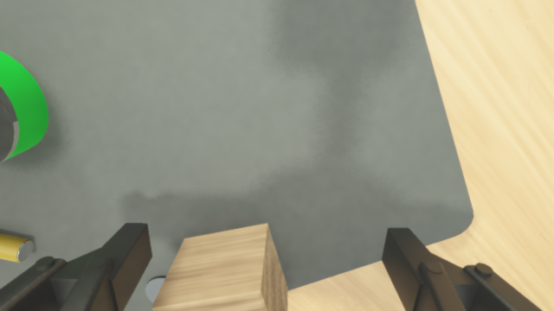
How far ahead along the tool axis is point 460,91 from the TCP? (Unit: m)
I'd say 0.019m.
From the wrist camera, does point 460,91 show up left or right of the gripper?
Right, that's it.
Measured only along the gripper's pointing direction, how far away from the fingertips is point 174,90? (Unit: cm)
2.2cm forward.
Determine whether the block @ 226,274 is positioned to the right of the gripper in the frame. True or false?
False
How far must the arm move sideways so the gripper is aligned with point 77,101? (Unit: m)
Probably 0.074m left.
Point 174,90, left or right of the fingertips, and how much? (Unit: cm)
Something like 3.5cm left.
